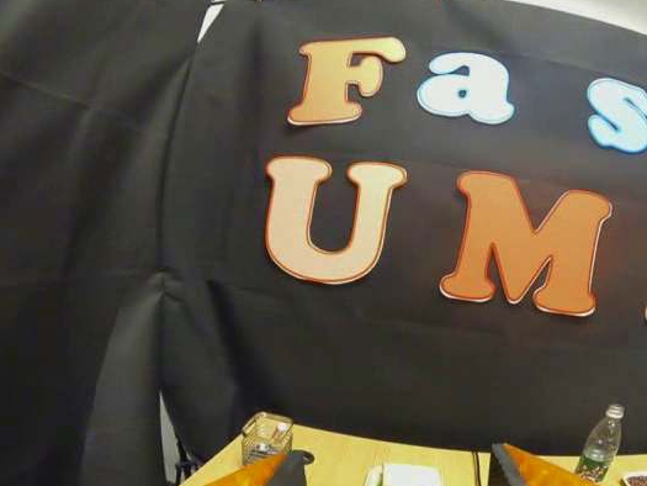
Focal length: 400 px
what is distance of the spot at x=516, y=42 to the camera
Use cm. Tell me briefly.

It's 71.3 cm away.

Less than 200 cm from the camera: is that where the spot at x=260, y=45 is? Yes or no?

yes

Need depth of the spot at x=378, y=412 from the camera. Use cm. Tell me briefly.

It's 73.8 cm away.

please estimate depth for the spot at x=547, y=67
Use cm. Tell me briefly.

The depth is 69.3 cm.

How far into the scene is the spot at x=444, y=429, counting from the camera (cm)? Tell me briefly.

About 70.4 cm from the camera.

